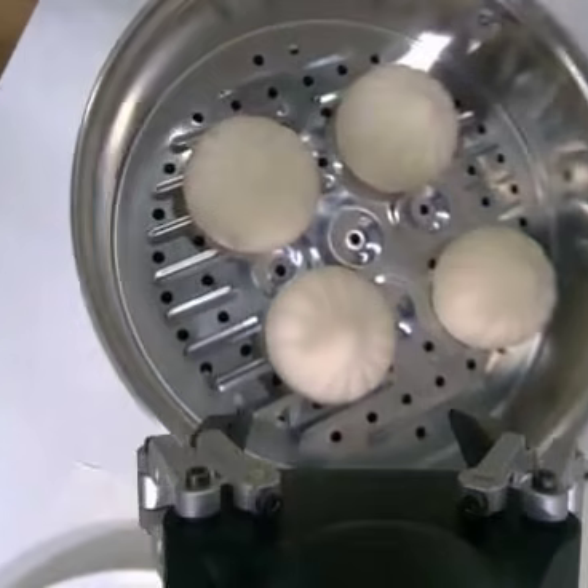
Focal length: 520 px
Let's figure out how wide the baozi at pixel x=328, y=331 is. (in cm) No need to be exact. Tell me briefly. Answer: I'd estimate 7 cm.
Where in the image can you see the steamer? Answer: x=115, y=130
